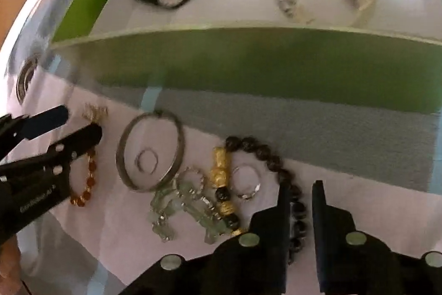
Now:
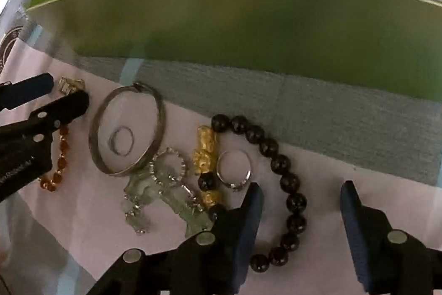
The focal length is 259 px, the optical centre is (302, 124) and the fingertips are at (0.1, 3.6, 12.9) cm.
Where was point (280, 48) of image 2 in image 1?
[281, 79]
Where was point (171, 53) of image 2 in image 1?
[186, 83]
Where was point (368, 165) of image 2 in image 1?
[364, 174]
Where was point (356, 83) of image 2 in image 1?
[351, 102]
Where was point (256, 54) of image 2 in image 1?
[261, 83]
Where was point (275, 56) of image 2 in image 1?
[277, 84]
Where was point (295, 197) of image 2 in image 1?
[297, 205]
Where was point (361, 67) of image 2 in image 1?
[353, 90]
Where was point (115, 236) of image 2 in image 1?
[142, 244]
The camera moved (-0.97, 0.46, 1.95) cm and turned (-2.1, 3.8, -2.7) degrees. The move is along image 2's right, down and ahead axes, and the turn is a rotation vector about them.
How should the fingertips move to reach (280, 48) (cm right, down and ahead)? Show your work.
Match in image 1: (281, 79)
Lens distortion: too large to triangulate
Estimated depth ≈ 11.5 cm
Right of the camera = (x - centre x) × depth / focal length = (280 - 302) × 11.5 / 259 = -1.0 cm
Down from the camera = (y - centre y) × depth / focal length = (48 - 124) × 11.5 / 259 = -3.4 cm
Offset = (right, down, depth) - fingertips = (-1.0, -3.4, 11.5) - (0.1, 3.6, 12.9) = (-1.1, -7.0, -1.4) cm
Between the fingers? no
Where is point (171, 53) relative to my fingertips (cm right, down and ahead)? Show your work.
Match in image 1: (186, 83)
Lens distortion: too large to triangulate
Estimated depth ≈ 13.5 cm
Right of the camera ≈ -7.7 cm
Down from the camera ≈ -4.2 cm
Offset = (right, down, depth) - fingertips = (-7.7, -4.2, 13.5) - (0.1, 3.6, 12.9) = (-7.8, -7.8, 0.6) cm
Between the fingers? no
